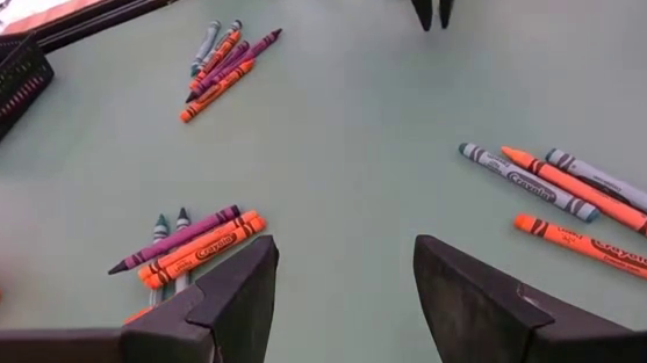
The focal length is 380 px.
Is the separation between the spot at x=606, y=138 and the camera under 340mm?
Answer: yes
At what distance from the camera does the spot at x=79, y=309 appear in millimetres?
Answer: roughly 256mm
Of the spot at x=252, y=27 and the spot at x=610, y=205, which sits deeper in the scene?
Answer: the spot at x=252, y=27
